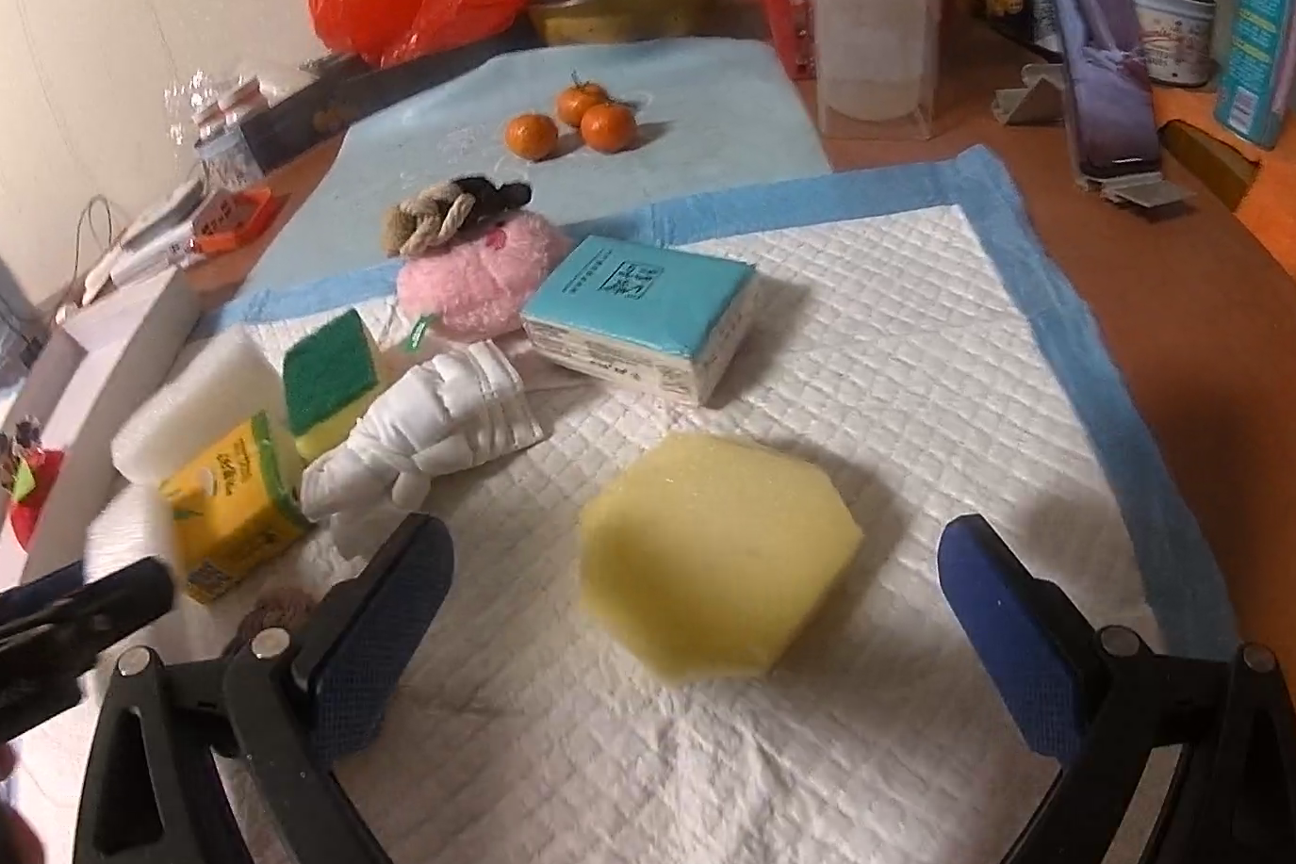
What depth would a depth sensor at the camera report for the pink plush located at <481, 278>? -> 8.2 inches.
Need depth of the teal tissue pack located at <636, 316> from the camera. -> 7.5 inches.
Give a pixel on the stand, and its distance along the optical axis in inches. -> <1135, 191>, 9.2 inches
